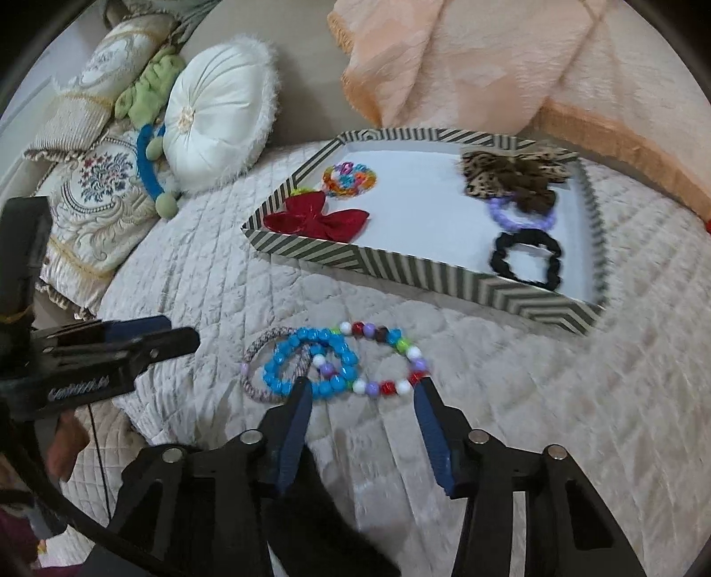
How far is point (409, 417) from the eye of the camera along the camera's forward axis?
0.153m

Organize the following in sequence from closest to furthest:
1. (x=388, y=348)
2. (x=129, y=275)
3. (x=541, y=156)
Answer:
1. (x=388, y=348)
2. (x=541, y=156)
3. (x=129, y=275)

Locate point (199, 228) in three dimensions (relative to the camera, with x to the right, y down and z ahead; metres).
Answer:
(-0.270, -0.147, 0.395)

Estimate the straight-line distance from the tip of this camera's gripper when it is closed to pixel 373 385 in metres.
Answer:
0.036

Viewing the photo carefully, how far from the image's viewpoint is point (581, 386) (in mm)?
127

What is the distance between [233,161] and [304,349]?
1.455ft

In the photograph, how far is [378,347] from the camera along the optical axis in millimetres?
186

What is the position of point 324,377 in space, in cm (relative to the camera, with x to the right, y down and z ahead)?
(-2.3, 4.3, 18.2)

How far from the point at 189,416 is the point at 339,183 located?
298 millimetres

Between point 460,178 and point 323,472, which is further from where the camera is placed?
point 460,178

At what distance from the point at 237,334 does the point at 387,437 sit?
0.520ft

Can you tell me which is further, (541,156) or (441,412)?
(541,156)

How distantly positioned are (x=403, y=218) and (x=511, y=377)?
0.172 meters

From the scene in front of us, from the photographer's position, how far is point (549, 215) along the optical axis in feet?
0.632

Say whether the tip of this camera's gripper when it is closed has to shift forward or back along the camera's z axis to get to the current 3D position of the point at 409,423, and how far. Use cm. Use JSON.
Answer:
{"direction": "forward", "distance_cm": 2.2}

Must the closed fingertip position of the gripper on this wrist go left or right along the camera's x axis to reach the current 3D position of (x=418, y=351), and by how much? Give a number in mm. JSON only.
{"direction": "right", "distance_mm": 37}

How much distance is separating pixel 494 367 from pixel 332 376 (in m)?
0.104

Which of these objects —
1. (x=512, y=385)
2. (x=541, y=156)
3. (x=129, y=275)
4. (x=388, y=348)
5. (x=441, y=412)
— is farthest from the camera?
(x=129, y=275)

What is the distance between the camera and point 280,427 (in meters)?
0.080

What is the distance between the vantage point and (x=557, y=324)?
148 millimetres

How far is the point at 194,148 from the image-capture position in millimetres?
414

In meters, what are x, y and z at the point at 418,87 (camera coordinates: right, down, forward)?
(0.092, -0.345, 0.301)

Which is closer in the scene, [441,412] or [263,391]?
[441,412]

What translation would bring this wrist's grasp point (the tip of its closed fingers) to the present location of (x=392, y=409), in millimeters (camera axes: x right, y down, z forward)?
(20, 22, 30)

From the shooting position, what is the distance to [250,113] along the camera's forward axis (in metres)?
0.370

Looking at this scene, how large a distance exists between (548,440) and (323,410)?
143 mm

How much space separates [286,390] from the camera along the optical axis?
0.566ft
